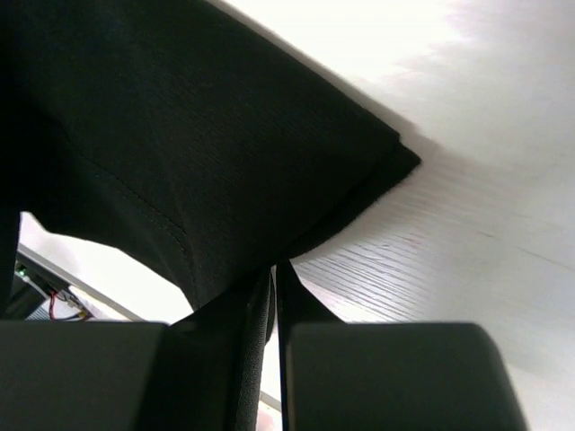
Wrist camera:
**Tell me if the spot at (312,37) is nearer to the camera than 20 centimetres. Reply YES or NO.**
YES

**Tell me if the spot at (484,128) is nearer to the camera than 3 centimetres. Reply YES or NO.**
NO

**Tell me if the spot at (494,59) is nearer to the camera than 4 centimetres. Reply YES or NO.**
NO

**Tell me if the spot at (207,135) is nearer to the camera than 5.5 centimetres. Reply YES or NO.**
NO

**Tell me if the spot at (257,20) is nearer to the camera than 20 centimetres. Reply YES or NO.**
YES

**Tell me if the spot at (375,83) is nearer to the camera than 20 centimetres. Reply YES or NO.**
YES

